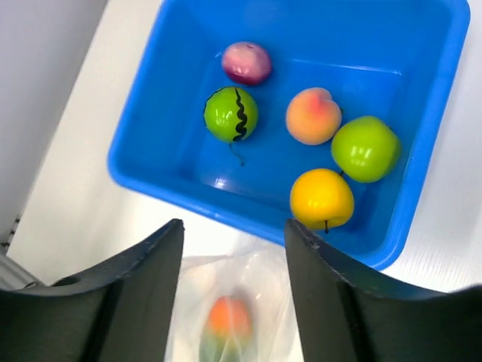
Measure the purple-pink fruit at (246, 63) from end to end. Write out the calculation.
Actual size ≈ 7.4 cm
Opposite edges: (222, 63), (270, 63)
Apparent size = 270 − 222 = 48 px
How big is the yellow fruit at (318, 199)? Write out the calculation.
Actual size ≈ 7.6 cm
Opposite edges: (290, 199), (353, 199)
Apparent size = 353 − 290 = 63 px
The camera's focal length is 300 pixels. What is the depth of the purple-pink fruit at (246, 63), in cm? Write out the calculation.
Distance from the camera = focal length × actual size / apparent size = 300 × 7.4 / 48 = 46.2 cm
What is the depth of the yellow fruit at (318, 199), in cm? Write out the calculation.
Distance from the camera = focal length × actual size / apparent size = 300 × 7.6 / 63 = 36.2 cm
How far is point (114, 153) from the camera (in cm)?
42.2
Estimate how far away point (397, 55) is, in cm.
39.1
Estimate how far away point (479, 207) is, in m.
0.359
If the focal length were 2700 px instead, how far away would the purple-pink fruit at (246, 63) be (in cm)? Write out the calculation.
Distance from the camera = focal length × actual size / apparent size = 2700 × 7.4 / 48 = 416.2 cm
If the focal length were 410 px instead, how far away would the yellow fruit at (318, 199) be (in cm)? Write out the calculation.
Distance from the camera = focal length × actual size / apparent size = 410 × 7.6 / 63 = 49.5 cm
